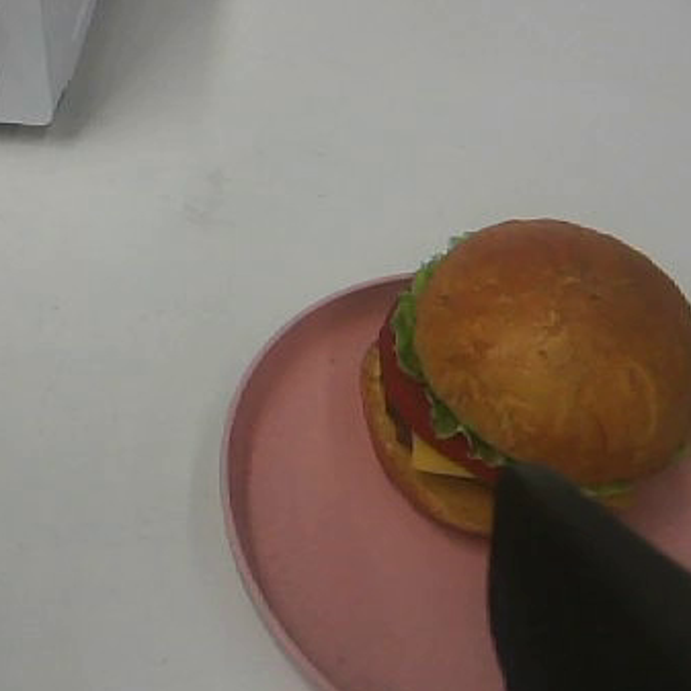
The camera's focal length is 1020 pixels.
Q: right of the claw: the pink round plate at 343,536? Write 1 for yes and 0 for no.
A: 1
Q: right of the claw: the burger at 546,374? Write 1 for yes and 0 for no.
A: 1
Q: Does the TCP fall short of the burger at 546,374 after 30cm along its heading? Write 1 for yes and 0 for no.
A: 0
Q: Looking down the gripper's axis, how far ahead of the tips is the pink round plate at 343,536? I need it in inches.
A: 8.7in
